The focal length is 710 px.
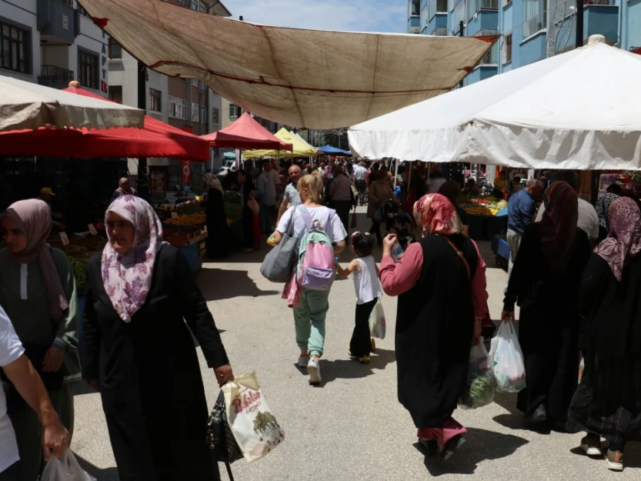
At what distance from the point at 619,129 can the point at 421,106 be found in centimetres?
257

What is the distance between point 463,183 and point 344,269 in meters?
18.9

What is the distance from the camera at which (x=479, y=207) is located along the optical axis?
54.1 feet

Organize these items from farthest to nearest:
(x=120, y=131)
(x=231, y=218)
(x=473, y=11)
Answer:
(x=473, y=11), (x=231, y=218), (x=120, y=131)

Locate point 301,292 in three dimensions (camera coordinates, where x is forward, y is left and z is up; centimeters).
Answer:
(626, 17, -46)

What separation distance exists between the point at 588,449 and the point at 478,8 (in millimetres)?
34414

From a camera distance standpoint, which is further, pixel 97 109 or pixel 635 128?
pixel 97 109

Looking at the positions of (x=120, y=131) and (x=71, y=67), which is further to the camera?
(x=71, y=67)

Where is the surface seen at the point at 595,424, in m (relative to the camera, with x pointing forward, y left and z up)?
(4.62, -1.80, -1.20)

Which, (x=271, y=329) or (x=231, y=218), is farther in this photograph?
(x=231, y=218)

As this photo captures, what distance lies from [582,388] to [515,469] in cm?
71

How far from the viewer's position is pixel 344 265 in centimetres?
1290

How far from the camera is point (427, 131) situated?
19.2 ft

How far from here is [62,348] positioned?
3.69 m

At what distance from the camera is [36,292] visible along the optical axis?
3713mm

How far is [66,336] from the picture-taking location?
3.73 meters

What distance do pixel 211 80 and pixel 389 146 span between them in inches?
230

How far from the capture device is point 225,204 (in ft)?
50.7

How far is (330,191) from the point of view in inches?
595

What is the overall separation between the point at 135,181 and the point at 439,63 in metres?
16.6

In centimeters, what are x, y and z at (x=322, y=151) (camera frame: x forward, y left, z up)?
(4416, -14, 552)

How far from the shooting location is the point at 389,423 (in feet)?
17.4

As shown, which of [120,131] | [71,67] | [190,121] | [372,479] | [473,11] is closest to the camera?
[372,479]
